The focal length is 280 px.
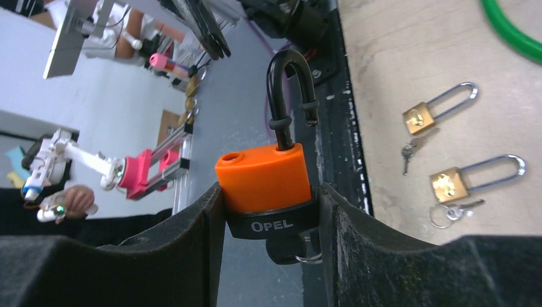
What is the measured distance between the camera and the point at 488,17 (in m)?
0.280

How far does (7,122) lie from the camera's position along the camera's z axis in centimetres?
210.1

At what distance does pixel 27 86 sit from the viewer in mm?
2148

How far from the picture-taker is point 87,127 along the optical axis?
7.726ft

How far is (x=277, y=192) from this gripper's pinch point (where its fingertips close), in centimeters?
2.1

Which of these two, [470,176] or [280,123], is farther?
[470,176]

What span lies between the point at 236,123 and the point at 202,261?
1.814 feet

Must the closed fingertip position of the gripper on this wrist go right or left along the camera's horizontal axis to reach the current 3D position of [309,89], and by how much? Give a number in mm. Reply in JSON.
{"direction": "right", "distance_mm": 18}

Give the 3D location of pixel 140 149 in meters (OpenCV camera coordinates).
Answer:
(-1.275, -0.077, 2.605)

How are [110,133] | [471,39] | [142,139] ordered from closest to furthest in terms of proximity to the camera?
[471,39]
[110,133]
[142,139]

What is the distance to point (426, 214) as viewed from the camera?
0.286 metres

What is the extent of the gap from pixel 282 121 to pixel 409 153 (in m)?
0.241

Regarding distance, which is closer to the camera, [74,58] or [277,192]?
[277,192]

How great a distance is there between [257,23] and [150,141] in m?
2.574

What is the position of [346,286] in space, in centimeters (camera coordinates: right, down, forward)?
(2.1, 3.8, 8.2)

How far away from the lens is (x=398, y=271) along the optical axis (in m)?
0.050

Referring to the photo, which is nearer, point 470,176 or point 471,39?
point 470,176

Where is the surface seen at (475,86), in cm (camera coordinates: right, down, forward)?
(20.2, -7.2, 27.7)

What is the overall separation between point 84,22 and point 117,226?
0.772 meters

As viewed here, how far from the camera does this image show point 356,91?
0.396m

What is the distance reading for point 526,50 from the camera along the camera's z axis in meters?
0.249

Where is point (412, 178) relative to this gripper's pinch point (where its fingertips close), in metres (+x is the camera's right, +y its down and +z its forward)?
(0.153, 0.007, 0.156)

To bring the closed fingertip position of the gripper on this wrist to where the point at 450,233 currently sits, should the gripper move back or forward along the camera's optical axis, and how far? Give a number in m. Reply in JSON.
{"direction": "forward", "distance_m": 0.116}

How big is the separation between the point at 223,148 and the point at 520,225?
52.9 cm

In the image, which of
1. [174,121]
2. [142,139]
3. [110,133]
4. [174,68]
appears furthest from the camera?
[174,121]

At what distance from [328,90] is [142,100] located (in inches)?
108.08

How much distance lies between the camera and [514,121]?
249 mm
